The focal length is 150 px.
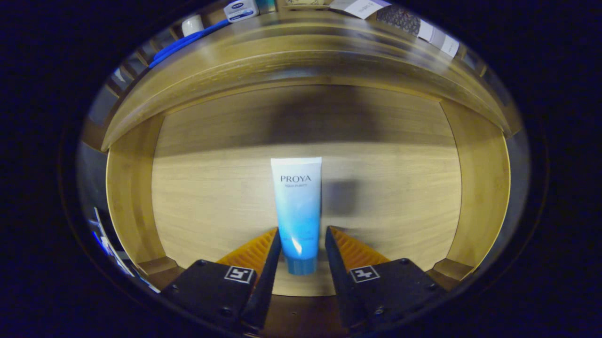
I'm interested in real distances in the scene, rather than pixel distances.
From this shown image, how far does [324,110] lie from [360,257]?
15.5cm

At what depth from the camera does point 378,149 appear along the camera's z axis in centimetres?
14.3

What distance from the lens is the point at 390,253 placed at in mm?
134

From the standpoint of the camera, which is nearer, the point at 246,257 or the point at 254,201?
the point at 246,257

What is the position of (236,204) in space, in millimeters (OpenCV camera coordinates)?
(-73, 42, 146)

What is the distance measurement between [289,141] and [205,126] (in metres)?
0.113

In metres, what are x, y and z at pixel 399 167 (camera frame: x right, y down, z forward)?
(0.101, -0.004, 0.141)

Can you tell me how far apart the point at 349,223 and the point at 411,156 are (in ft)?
0.363

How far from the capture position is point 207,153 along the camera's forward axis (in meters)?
0.150

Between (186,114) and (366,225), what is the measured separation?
0.289 meters

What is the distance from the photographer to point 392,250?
0.134m

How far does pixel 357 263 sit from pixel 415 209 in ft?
0.386

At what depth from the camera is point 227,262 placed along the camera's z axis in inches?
2.75

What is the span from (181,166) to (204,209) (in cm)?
7.5

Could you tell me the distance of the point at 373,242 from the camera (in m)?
0.137

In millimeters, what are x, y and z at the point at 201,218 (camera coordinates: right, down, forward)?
(-129, 68, 145)

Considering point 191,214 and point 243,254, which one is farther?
point 191,214

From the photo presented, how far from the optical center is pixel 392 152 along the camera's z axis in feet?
0.465

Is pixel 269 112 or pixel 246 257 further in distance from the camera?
pixel 269 112

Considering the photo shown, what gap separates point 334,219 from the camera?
0.141 m

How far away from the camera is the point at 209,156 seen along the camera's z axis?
0.150 metres
